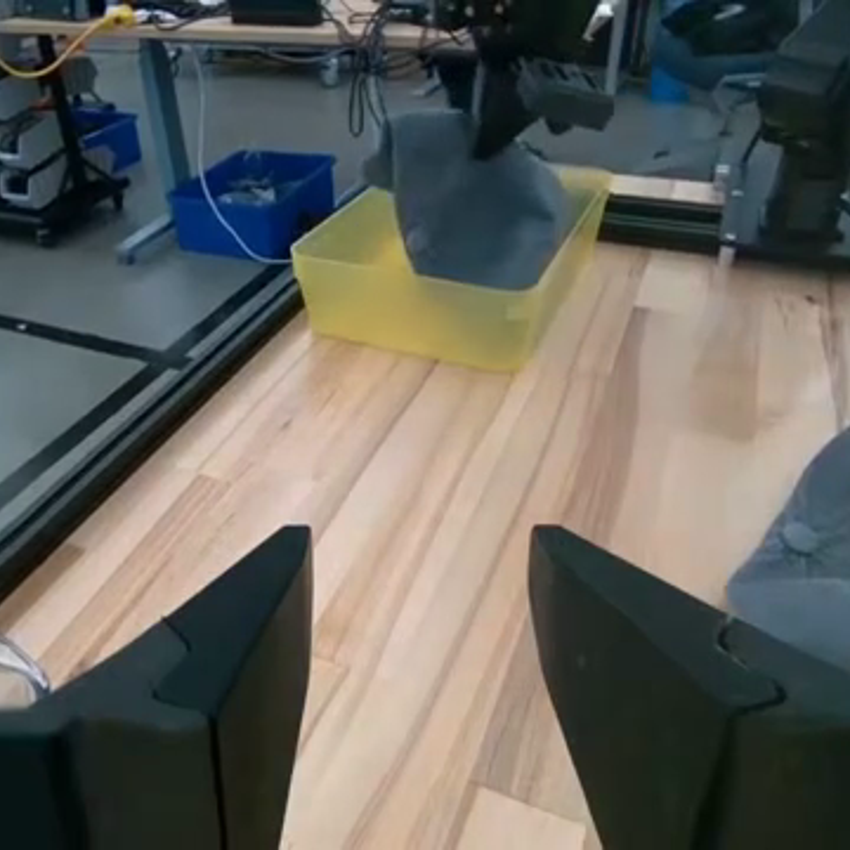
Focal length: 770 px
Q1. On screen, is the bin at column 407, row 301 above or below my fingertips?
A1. Above

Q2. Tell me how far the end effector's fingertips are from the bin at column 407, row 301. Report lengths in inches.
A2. Around 17.2 in

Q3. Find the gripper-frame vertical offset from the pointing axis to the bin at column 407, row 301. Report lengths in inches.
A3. Down by 1.6 in

